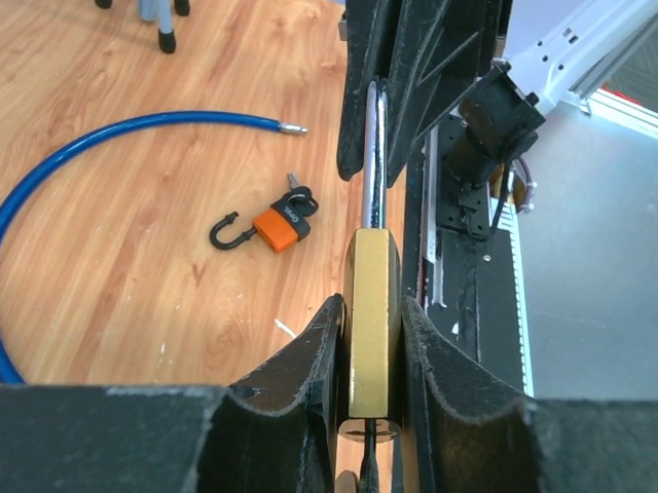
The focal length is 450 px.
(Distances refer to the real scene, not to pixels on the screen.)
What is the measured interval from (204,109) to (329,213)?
189mm

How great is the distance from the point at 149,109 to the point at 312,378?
1.635 feet

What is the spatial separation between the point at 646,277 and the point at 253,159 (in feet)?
1.829

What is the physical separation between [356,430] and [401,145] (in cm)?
10.4

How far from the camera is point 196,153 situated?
49.5 centimetres

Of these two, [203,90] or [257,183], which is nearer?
[257,183]

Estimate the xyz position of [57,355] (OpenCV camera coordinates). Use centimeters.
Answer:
(-21.1, 8.6, 36.7)

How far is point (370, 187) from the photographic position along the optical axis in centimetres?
12.9

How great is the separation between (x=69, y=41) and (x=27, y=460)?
24.07 inches

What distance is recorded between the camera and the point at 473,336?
468 mm

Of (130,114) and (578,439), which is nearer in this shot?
(578,439)

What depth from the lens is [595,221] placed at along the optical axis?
0.615 metres

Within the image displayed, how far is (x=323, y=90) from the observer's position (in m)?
0.595

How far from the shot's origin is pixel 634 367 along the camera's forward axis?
1.646ft

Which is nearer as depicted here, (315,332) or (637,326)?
(315,332)

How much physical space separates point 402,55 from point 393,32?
0.052 feet

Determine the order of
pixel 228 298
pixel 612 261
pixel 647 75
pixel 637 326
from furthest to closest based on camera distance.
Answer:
pixel 647 75 > pixel 612 261 > pixel 637 326 > pixel 228 298

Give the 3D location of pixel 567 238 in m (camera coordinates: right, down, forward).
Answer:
(0.328, -0.011, 0.581)

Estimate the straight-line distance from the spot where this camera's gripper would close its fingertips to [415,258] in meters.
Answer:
0.367

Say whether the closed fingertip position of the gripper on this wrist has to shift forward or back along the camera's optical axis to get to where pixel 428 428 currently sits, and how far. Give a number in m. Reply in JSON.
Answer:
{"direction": "back", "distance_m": 0.070}

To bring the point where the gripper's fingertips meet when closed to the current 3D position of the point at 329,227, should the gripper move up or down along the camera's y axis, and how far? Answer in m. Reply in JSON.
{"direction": "up", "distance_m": 0.040}

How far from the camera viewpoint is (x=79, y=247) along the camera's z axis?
414 mm

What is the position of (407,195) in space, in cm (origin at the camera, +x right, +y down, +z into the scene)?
(9.9, -6.4, 54.9)

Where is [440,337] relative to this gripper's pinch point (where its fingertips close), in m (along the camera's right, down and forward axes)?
(0.012, 0.003, -0.047)

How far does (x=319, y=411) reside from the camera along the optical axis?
0.083 meters

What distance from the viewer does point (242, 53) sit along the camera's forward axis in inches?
23.21

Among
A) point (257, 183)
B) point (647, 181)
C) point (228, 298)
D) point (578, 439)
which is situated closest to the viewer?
point (578, 439)
